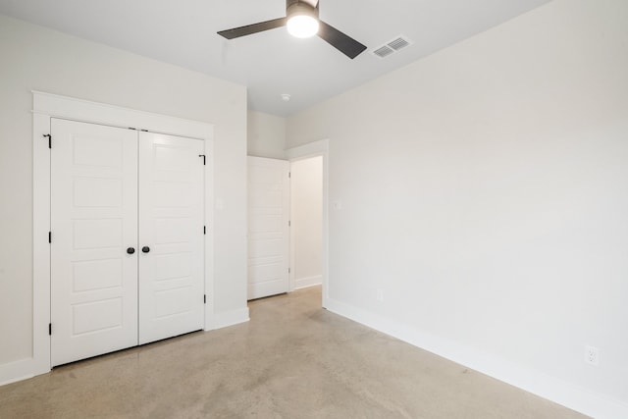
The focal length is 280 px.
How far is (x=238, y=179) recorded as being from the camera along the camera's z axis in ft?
11.6

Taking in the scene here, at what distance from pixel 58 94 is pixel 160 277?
1915 mm

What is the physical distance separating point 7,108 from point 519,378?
4658 mm

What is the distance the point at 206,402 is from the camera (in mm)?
2041

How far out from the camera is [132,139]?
2822 millimetres

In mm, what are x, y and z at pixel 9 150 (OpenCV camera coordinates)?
(-2483, -480, 2285)

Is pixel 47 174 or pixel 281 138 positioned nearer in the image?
pixel 47 174

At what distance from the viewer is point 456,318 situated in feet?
8.63

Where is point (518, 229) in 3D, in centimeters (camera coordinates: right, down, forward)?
(164, 16, 225)

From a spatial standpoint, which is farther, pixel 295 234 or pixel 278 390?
pixel 295 234

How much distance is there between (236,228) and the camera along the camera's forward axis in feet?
11.6

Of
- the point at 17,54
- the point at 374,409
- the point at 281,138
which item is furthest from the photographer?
the point at 281,138

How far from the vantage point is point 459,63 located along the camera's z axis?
2602mm

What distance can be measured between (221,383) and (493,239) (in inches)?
101

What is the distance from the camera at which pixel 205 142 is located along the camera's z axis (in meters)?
3.28

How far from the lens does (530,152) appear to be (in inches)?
86.4

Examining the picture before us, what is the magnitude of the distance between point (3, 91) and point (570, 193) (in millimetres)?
4447

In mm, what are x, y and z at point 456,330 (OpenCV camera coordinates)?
(1337, 1130, 2625)

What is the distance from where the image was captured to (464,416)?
6.27ft

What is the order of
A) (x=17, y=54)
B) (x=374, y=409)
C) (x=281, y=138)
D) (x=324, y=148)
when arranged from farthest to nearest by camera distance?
(x=281, y=138), (x=324, y=148), (x=17, y=54), (x=374, y=409)

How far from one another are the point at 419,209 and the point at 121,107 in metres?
3.17

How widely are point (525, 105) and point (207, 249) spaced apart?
3.37 meters

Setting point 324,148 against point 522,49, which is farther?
point 324,148
